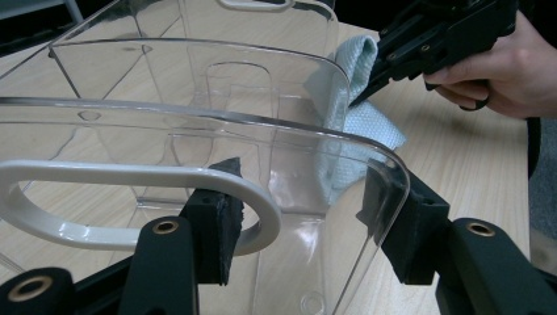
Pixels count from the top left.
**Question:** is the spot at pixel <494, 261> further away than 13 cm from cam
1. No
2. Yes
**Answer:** 1

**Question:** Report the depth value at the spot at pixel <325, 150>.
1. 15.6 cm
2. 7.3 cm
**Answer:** 2

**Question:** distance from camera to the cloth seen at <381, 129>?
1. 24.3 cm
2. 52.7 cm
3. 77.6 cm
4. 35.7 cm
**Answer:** 1

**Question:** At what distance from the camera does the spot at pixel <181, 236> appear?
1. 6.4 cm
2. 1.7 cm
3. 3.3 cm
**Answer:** 1

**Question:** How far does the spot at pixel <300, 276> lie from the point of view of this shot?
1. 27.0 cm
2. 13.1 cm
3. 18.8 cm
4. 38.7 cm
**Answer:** 3

